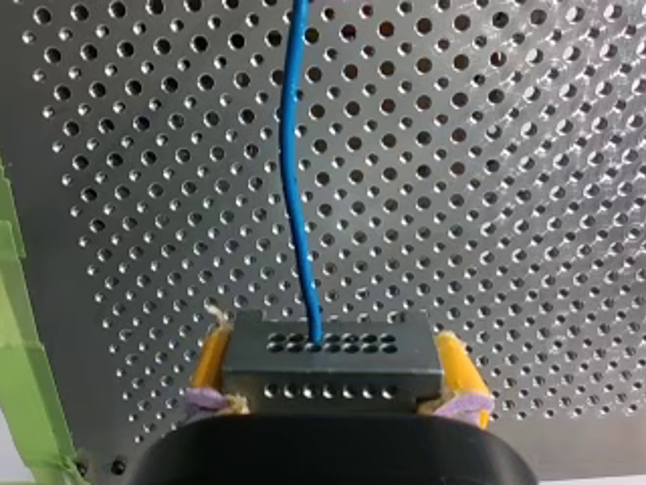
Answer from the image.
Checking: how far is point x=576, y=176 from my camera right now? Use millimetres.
Approx. 368 mm
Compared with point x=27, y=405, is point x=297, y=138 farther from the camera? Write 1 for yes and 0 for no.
0
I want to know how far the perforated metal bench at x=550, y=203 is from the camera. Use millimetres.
Approx. 372 mm
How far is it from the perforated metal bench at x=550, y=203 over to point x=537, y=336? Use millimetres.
Approx. 98 mm
